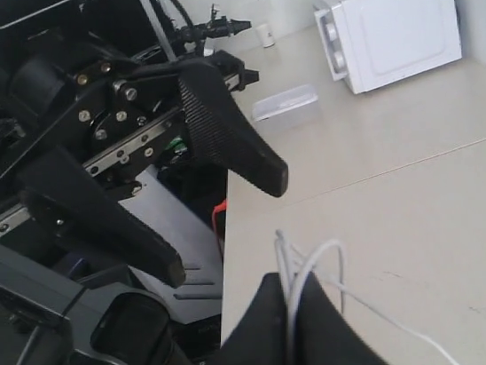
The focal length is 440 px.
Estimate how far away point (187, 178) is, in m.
1.39
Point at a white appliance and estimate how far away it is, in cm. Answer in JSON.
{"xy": [389, 35], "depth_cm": 115.5}
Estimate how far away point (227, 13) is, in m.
2.09
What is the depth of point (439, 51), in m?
1.19
